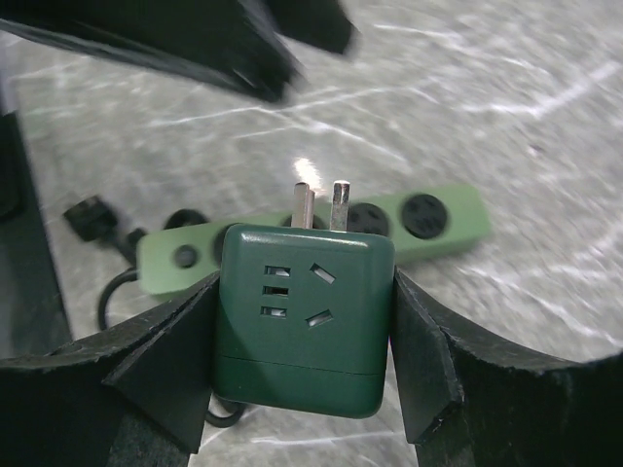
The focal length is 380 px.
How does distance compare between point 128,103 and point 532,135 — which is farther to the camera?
point 128,103

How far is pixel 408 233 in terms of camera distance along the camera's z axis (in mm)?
273

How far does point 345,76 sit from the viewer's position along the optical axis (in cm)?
36.9

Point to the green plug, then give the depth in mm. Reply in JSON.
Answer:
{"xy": [304, 315], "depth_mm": 117}

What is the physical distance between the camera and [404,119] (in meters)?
0.348

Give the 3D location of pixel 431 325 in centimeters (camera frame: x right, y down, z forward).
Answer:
(2.7, 2.2, 9.0)

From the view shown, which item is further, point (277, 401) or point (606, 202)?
point (606, 202)

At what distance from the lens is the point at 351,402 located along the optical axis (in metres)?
0.114

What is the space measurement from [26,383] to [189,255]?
0.214m

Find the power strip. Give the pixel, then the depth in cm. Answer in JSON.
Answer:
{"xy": [443, 222], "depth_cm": 27.6}

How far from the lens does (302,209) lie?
14.2 centimetres

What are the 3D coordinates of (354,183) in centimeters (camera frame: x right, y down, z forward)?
(3.1, -4.1, 33.1)

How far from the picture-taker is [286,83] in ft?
0.349

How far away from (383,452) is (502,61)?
1.162 feet

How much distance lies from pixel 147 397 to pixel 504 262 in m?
0.285

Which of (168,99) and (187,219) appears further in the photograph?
(168,99)

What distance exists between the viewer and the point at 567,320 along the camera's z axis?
11.08 inches

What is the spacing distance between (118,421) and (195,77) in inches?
3.44

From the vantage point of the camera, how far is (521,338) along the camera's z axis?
0.919ft
